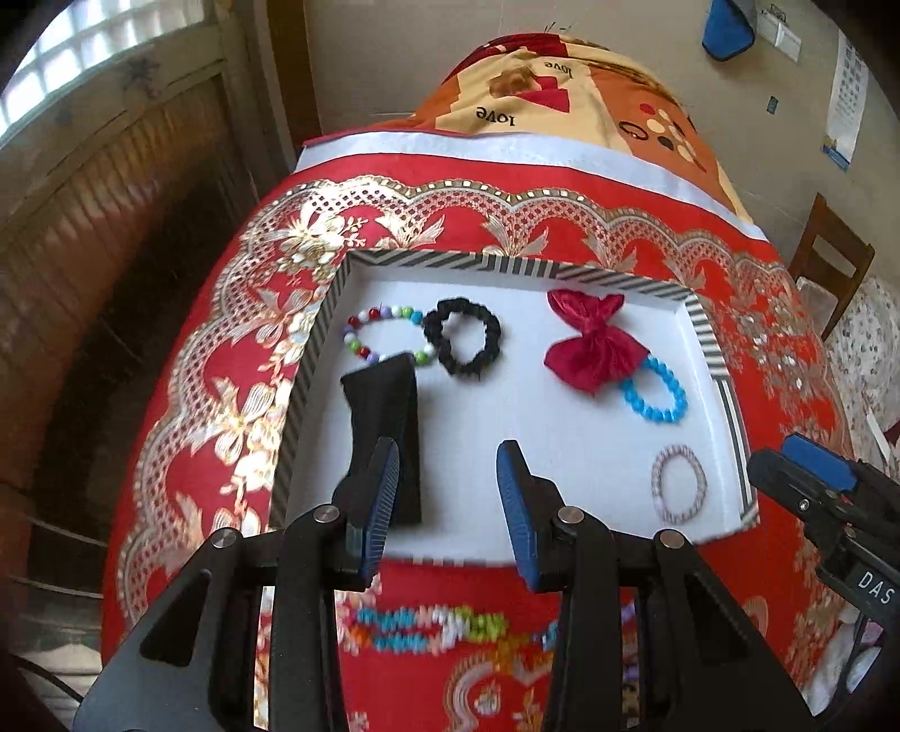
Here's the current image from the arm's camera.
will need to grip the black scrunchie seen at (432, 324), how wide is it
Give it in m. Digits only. 0.059
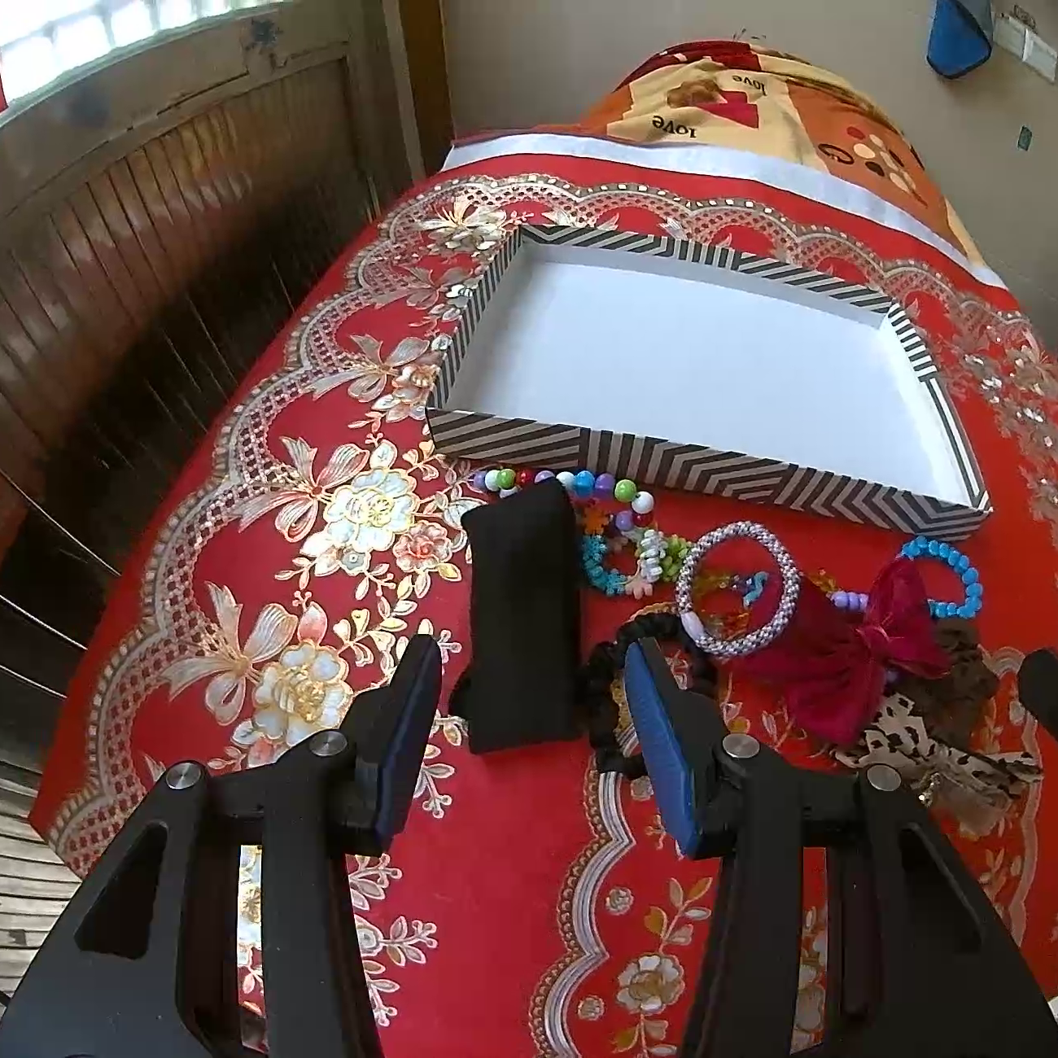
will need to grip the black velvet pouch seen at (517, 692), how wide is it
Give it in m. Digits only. 0.044
